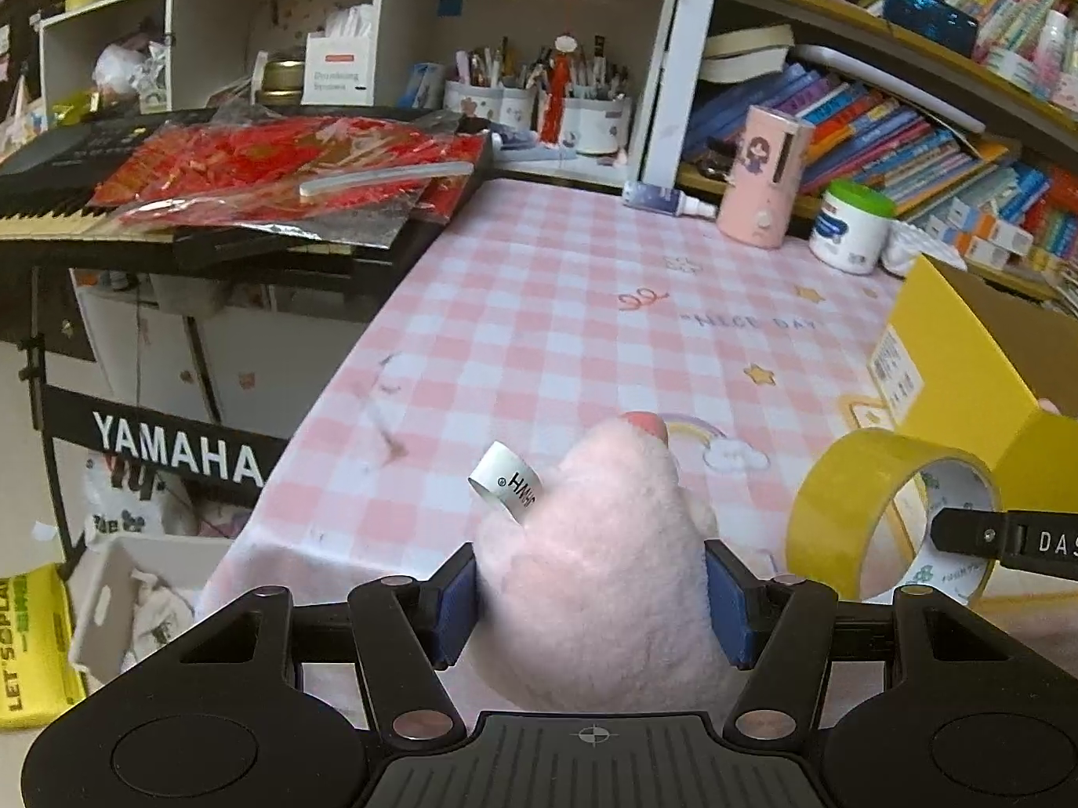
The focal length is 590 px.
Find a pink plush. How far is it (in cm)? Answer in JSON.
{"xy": [596, 591], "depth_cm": 11.9}
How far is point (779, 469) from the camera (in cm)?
37.3
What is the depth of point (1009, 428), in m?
0.285
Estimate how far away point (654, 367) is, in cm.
43.8
